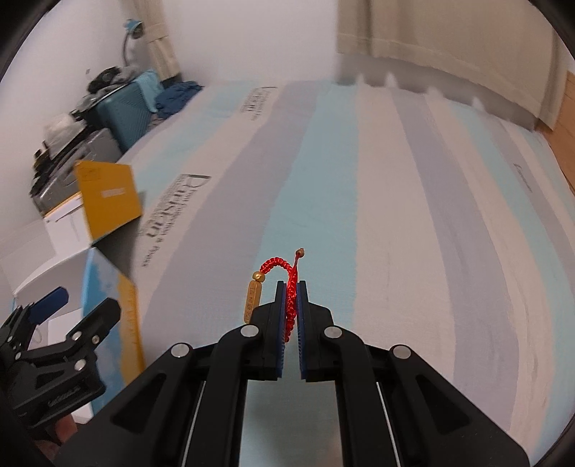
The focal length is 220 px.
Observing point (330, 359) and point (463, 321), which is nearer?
point (330, 359)

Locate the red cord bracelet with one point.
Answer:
[292, 298]

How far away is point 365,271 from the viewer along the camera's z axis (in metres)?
0.305

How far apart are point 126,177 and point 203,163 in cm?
21.7

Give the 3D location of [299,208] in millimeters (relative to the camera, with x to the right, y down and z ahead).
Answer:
(10, -46, 397)

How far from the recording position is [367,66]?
2.451 ft

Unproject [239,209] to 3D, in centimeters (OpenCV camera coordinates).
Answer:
(-10.1, -4.5, 40.5)

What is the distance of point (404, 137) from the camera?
54.6cm

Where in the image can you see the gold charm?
(253,302)

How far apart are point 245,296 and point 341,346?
242 millimetres

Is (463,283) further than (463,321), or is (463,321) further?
(463,283)

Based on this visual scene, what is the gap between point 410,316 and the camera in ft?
0.825

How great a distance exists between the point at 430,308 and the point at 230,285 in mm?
287

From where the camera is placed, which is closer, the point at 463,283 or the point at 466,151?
the point at 463,283

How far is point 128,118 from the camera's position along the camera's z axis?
69.0cm

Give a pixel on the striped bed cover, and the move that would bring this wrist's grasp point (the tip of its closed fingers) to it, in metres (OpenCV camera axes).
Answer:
(395, 216), offset (0.183, -0.069, 0.242)

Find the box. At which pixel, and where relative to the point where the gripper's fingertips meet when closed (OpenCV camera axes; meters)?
[108,287], offset (-0.261, 0.039, 0.093)

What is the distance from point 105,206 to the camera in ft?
0.854

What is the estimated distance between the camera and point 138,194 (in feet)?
1.549

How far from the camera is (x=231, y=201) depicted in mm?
423

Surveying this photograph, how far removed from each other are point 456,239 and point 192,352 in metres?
0.423
